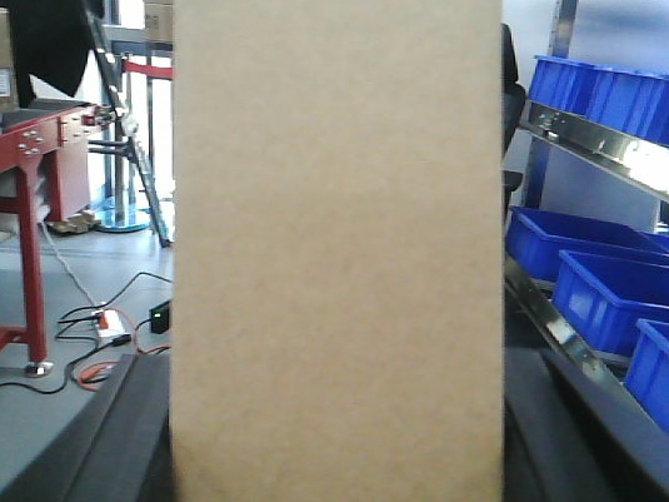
Q1. Farther one, the cardboard box at (339, 218) or pixel (39, 6)?
A1. Pixel (39, 6)

Q2. Estimate depth: pixel (323, 322). Report lengths in centimetres.
A2. 8.2 cm

Q3. Of the two, pixel (355, 177) and pixel (96, 251), which is closest to the camera?
A3. Pixel (355, 177)

